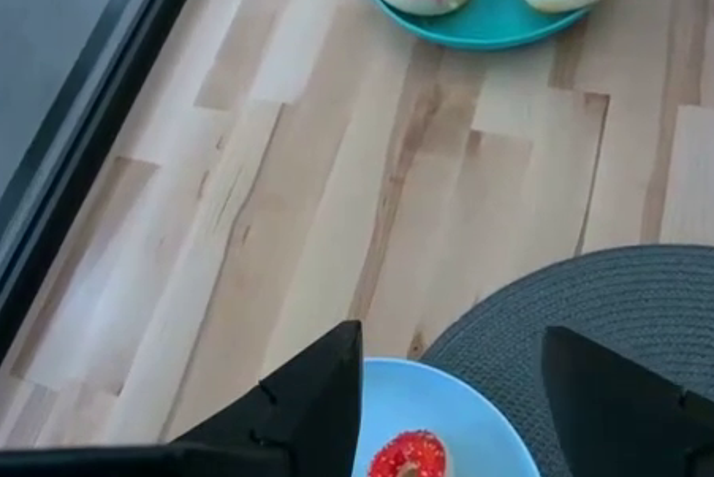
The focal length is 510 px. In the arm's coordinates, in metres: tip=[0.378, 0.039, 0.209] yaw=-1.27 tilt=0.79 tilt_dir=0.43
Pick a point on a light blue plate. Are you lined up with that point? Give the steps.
Light blue plate: pixel (512, 474)
Where the gripper would land if lowered vertically: (477, 436)
Error right in the picture: about 0.017 m
Error up in the picture: about -0.019 m
Picture right, in the arm's axes = (cos(yaw), sin(yaw)) = (cos(-1.27), sin(-1.27)) = (0.296, -0.955)
Picture up, in the arm's axes = (-sin(yaw), cos(yaw)) = (0.955, 0.296)
Move = error right * picture right + error up * picture up = 0.017 * (0.296, -0.955) + (-0.019) * (0.955, 0.296) = (-0.013, -0.022) m
New position = tip + move = (0.378, 0.039) + (-0.013, -0.022) = (0.365, 0.017) m
Length of the move = sqrt((-0.013)^2 + (-0.022)^2) = 0.026 m
Lined up (within 0.02 m)? 0.026 >= 0.02, so no
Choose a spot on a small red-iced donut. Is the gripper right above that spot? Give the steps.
Small red-iced donut: pixel (407, 474)
Where the gripper would land if lowered vertically: (477, 436)
Error right in the picture: about -0.035 m
Error up in the picture: about -0.019 m
Picture right, in the arm's axes = (cos(yaw), sin(yaw)) = (cos(-1.27), sin(-1.27)) = (0.296, -0.955)
Picture up, in the arm's axes = (-sin(yaw), cos(yaw)) = (0.955, 0.296)
Move = error right * picture right + error up * picture up = -0.035 * (0.296, -0.955) + (-0.019) * (0.955, 0.296) = (-0.029, 0.028) m
New position = tip + move = (0.378, 0.039) + (-0.029, 0.028) = (0.349, 0.067) m
Length of the move = sqrt((-0.029)^2 + 0.028^2) = 0.040 m
Lined up (within 0.02 m)? 0.040 >= 0.02, so no
